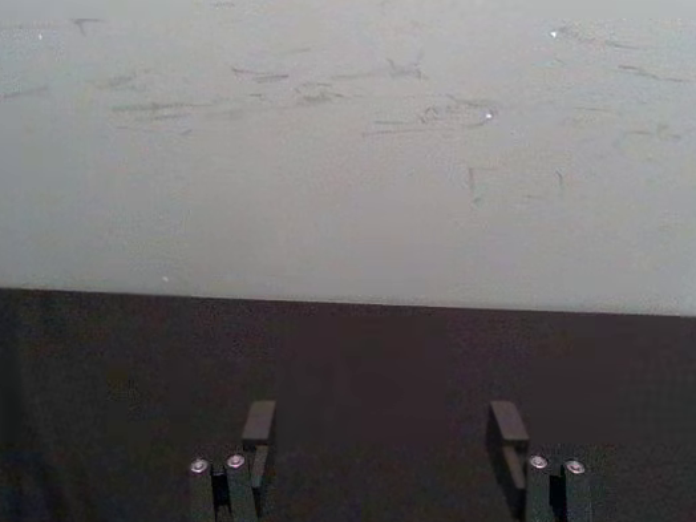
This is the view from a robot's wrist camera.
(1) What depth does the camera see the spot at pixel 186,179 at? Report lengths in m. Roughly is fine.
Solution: About 0.41 meters
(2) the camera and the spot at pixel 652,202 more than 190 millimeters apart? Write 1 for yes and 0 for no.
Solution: 1
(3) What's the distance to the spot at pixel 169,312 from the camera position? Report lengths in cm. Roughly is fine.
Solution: About 42 centimeters
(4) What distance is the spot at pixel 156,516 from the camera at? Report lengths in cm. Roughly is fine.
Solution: About 27 centimeters
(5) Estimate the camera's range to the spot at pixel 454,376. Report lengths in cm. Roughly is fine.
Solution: About 35 centimeters
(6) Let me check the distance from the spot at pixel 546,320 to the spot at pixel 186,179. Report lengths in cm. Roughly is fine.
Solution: About 30 centimeters
